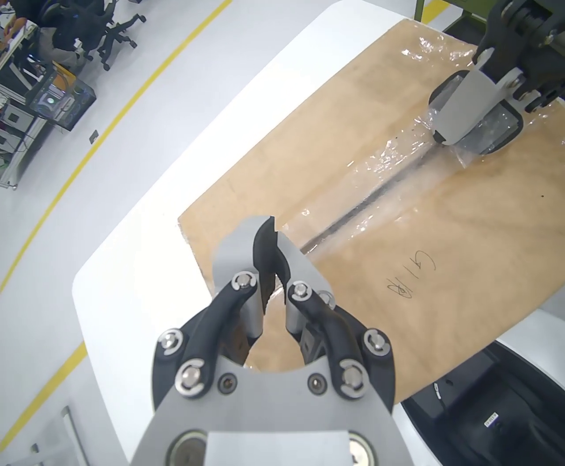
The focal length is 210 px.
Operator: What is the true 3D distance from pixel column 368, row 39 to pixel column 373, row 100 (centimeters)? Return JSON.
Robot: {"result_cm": 33.9}
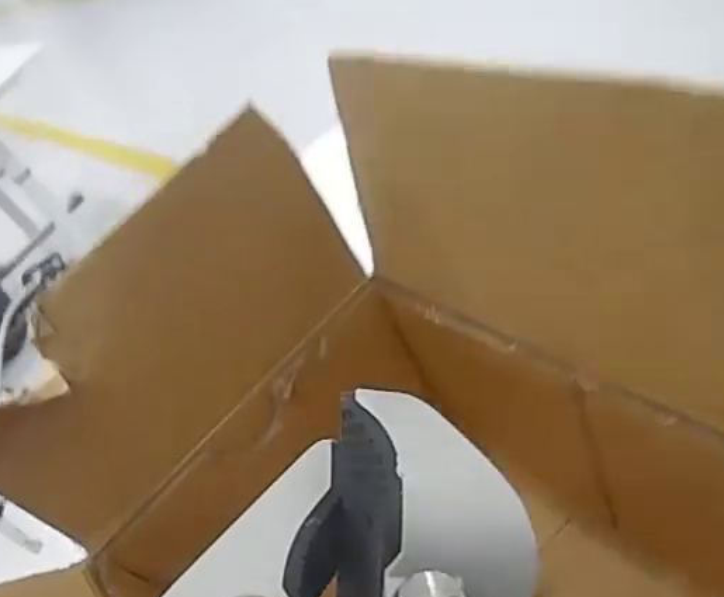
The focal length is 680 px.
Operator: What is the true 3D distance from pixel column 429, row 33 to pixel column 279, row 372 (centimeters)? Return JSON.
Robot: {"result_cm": 230.6}
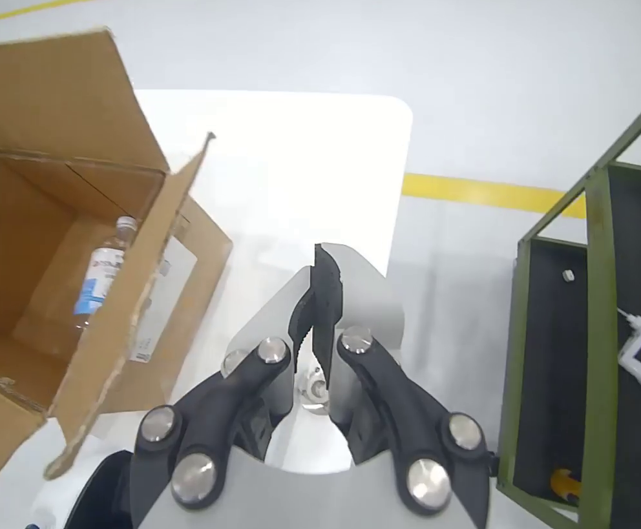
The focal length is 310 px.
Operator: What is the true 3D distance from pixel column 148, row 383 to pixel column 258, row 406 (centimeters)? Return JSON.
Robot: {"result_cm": 32.4}
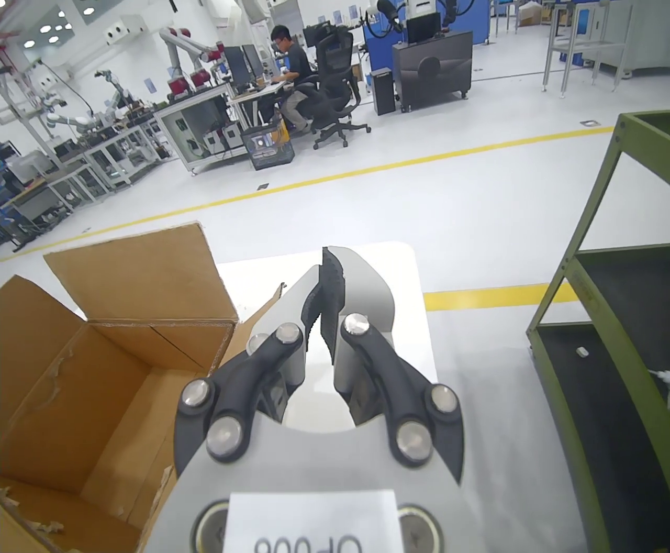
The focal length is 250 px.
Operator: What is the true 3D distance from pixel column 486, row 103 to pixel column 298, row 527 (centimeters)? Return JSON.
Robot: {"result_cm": 372.8}
